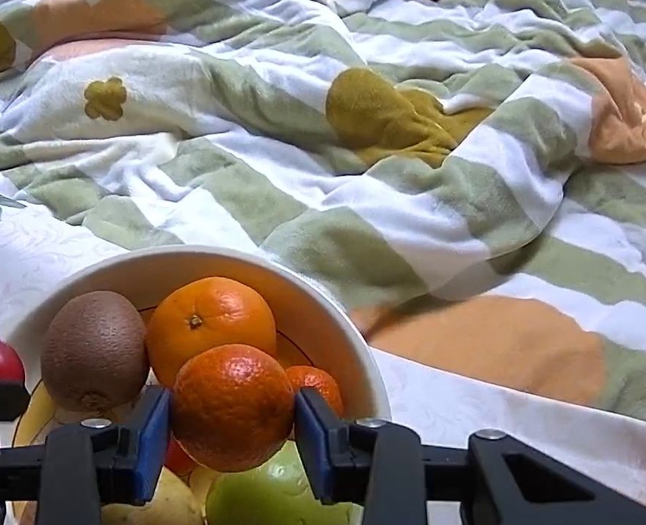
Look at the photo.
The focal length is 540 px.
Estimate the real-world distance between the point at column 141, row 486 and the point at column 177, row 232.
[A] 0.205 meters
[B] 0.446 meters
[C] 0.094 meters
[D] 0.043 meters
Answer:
[B] 0.446 meters
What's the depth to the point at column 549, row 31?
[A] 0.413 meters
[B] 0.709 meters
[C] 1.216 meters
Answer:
[B] 0.709 meters
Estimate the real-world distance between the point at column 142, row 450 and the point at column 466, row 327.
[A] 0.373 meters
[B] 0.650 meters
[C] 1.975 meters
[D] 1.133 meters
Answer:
[A] 0.373 meters
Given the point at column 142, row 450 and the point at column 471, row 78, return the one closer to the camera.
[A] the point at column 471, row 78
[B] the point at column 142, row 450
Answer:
[B] the point at column 142, row 450
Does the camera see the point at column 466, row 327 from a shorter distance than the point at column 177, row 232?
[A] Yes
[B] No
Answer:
[A] Yes
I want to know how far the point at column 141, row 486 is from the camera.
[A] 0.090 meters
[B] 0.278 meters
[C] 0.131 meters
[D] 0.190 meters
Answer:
[A] 0.090 meters
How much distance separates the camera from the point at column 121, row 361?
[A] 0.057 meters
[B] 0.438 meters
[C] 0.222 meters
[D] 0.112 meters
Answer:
[C] 0.222 meters
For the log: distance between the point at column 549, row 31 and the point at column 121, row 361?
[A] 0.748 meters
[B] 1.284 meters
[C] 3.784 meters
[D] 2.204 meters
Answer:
[A] 0.748 meters
